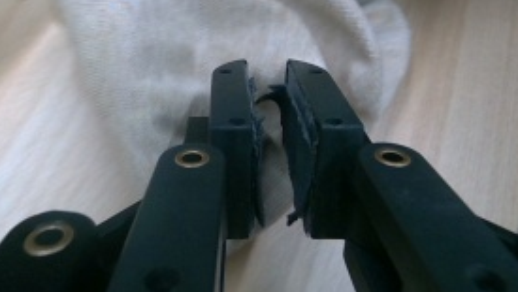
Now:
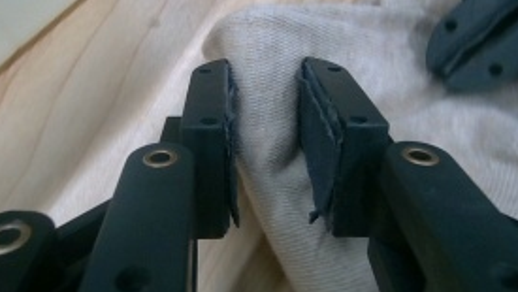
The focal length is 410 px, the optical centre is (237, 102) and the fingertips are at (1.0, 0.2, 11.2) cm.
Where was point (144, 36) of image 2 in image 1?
[16, 8]
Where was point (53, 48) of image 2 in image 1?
out of view
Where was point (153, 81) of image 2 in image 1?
[24, 46]
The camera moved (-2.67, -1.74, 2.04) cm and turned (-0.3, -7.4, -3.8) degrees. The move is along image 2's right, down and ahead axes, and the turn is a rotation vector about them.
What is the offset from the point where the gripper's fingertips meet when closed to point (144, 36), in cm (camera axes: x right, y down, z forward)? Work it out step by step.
In image 1: (16, 8)
Lens distortion: small
With the camera's turn undone = (16, 8) rotated by (0.3, 7.4, 3.8) degrees = (86, -1)
Parallax in x = 86 - 144 = -58 px
Pixels from centre = 86 - 237 = -151 px
Depth = (focal length * move right - pixels from centre * move ahead) / parallax = (410 * (-2.67) - (-151) * 2.04) / (-58) = (-1094.7 - (-308.04)) / (-58) = -786.66 / (-58) = 13.6 cm
Right of the camera = (x - centre x) * depth / focal length = (144 - 237) * 13.6 / 410 = -3.1 cm
Down from the camera = (y - centre y) * depth / focal length = (36 - 102) * 13.6 / 410 = -2.2 cm
Offset = (right, down, depth) - fingertips = (-3.1, -2.2, 13.6) - (1.0, 0.2, 11.2) = (-4.1, -2.4, 2.4) cm
Would the fingertips close on that exact spot? no
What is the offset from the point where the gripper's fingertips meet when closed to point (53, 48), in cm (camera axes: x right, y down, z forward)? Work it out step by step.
In image 1: out of view, so can't triangulate
Depth by eye: about 12.9 cm
Right of the camera = (x - centre x) * depth / focal length = (53 - 237) * 12.9 / 410 = -5.8 cm
Down from the camera = (y - centre y) * depth / focal length = (48 - 102) * 12.9 / 410 = -1.7 cm
Offset = (right, down, depth) - fingertips = (-5.8, -1.7, 12.9) - (1.0, 0.2, 11.2) = (-6.8, -1.9, 1.7) cm
Would the fingertips close on that exact spot? no
